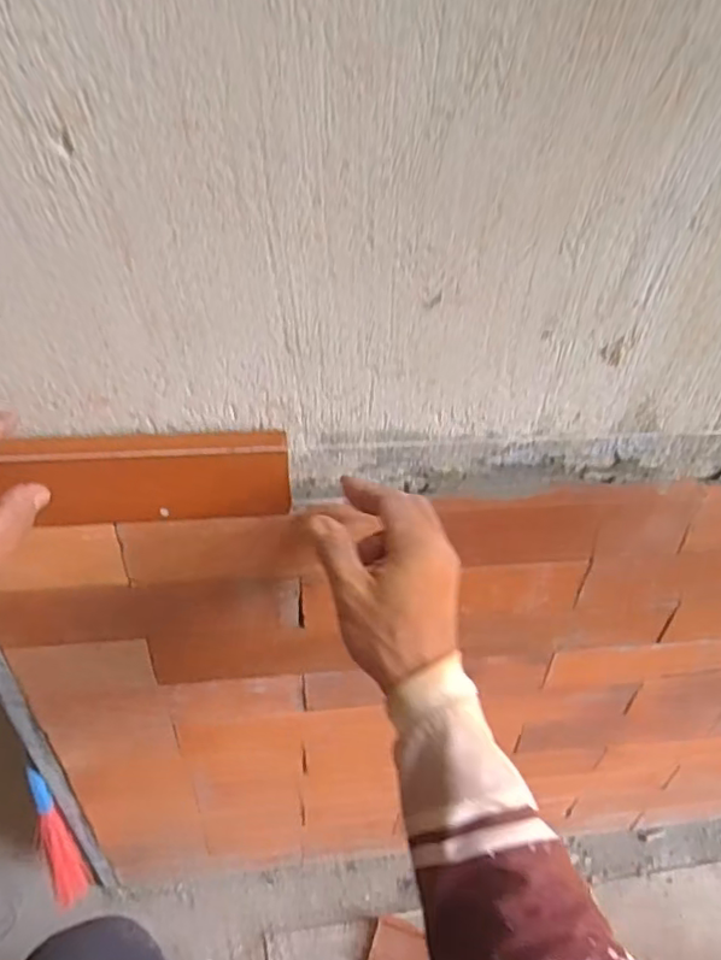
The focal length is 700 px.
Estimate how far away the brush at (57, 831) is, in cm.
72.7
